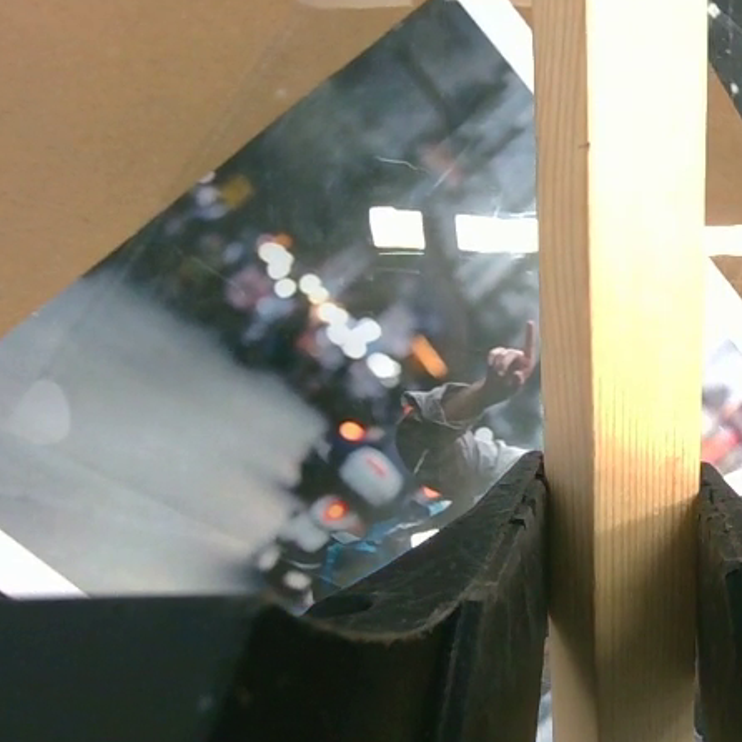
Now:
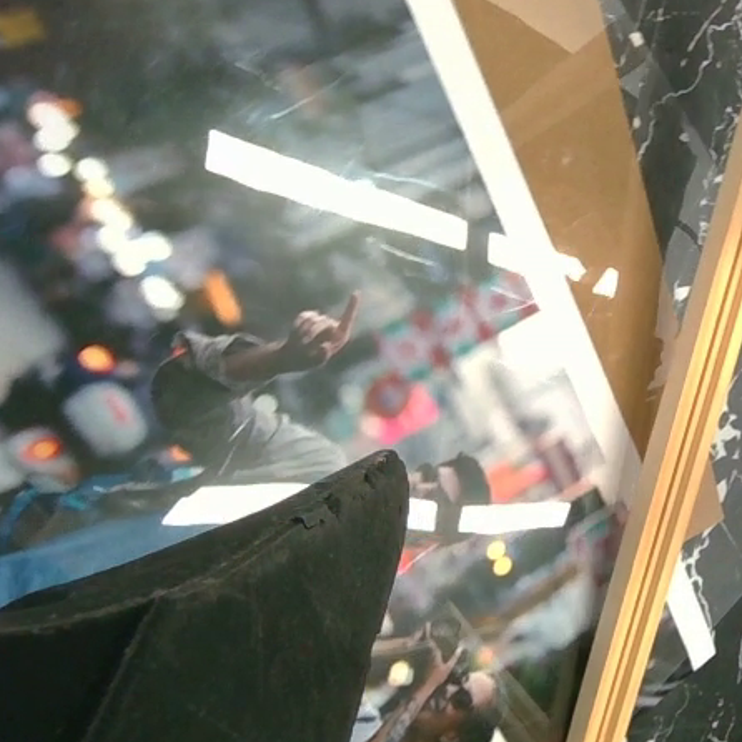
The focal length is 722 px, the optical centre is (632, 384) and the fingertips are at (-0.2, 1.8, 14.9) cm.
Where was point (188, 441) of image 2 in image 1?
[434, 480]
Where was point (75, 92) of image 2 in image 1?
[284, 226]
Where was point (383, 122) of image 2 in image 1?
[512, 168]
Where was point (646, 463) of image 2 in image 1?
out of view
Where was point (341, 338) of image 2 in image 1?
[529, 364]
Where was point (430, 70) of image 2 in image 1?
[536, 109]
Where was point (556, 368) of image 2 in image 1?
[721, 339]
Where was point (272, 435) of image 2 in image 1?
[495, 459]
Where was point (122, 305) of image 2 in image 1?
[358, 383]
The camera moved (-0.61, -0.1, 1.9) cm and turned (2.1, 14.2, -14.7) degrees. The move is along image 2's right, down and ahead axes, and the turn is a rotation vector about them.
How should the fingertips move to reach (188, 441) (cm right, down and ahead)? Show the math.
In image 1: (434, 480)
Lens distortion: small, but the shift is too small to rely on once the turn is undone
Estimated depth: about 26.0 cm
Right of the camera: about -16.2 cm
Down from the camera: about 2.1 cm
From the fingertips = (right, down, depth) - fingertips = (-16.2, 2.1, 26.0) - (-0.2, 1.8, 14.9) = (-16.0, 0.3, 11.1) cm
Between the fingers? no
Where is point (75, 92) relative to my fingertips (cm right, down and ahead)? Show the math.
In image 1: (284, 226)
Lens distortion: too large to triangulate
Estimated depth: about 22.7 cm
Right of the camera: about -17.8 cm
Down from the camera: about -9.3 cm
From the fingertips = (right, down, depth) - fingertips = (-17.8, -9.3, 22.7) - (-0.2, 1.8, 14.9) = (-17.6, -11.1, 7.8) cm
Between the fingers? no
